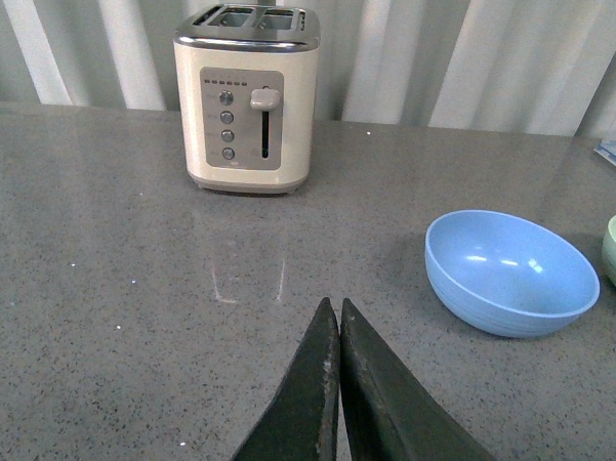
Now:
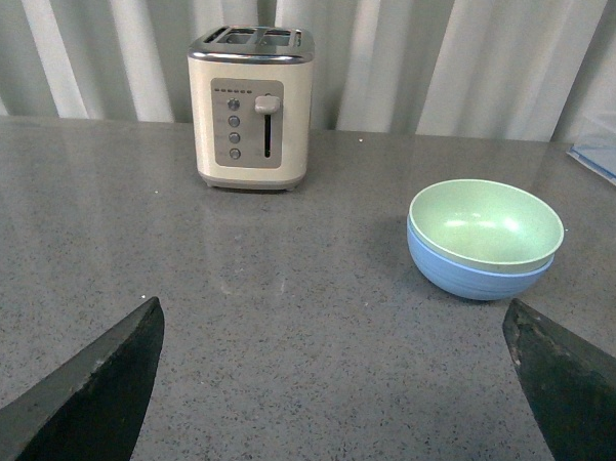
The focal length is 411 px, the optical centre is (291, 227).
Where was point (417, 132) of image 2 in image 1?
[430, 124]
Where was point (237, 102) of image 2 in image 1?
[230, 96]
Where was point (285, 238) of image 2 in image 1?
[284, 252]
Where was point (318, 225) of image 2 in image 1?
[321, 237]
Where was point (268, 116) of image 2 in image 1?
[265, 112]
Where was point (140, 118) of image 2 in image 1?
[128, 105]
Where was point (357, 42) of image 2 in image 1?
[367, 24]
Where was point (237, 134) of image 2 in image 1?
[230, 132]
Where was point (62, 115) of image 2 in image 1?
[42, 100]
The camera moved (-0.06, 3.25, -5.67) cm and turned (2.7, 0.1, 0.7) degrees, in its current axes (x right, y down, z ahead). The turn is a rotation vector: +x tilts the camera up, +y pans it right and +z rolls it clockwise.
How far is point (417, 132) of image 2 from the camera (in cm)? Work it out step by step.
In image 1: (430, 124)
Lens distortion: small
Without the rotation = (430, 124) rotated by (-2.7, -0.1, -0.7) degrees = (427, 143)
Shift in y = 143 - 132 = 11 px
Pixels from centre = 143 - 227 = -84 px
Depth = (focal length * move down - pixels from centre * move ahead) / shift = (411 * 3.25 - (-84) * (-5.67)) / 11 = (1335.75 - 476.28) / 11 = 859.47 / 11 = 78.1 cm
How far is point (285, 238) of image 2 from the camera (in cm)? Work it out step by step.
In image 1: (284, 252)
Lens distortion: small
Without the rotation = (284, 252) rotated by (-2.7, -0.1, -0.7) degrees = (284, 272)
Shift in y = 272 - 238 = 34 px
Pixels from centre = 272 - 227 = 45 px
Depth = (focal length * move down - pixels from centre * move ahead) / shift = (411 * 3.25 - 45 * (-5.67)) / 34 = (1335.75 - (-255.15)) / 34 = 1590.9 / 34 = 46.8 cm
